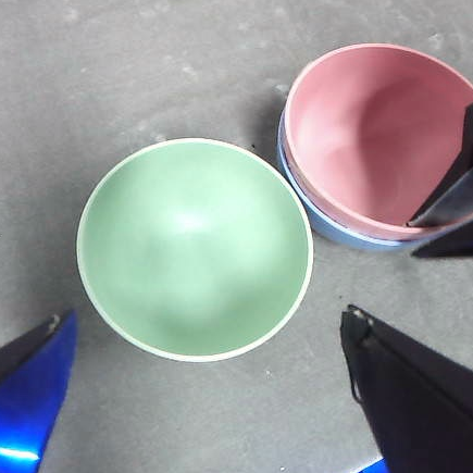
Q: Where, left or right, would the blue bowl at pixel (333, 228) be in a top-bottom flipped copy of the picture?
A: right
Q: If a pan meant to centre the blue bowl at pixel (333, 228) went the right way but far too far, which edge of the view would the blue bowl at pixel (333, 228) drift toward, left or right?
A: left
